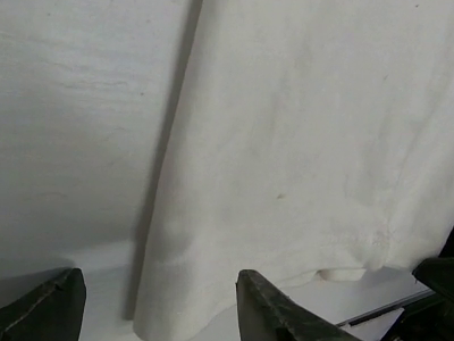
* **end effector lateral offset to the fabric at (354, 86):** right: 2.9 in
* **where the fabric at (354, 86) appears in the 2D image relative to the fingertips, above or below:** above
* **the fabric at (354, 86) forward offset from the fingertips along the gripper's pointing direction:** 2.7 in
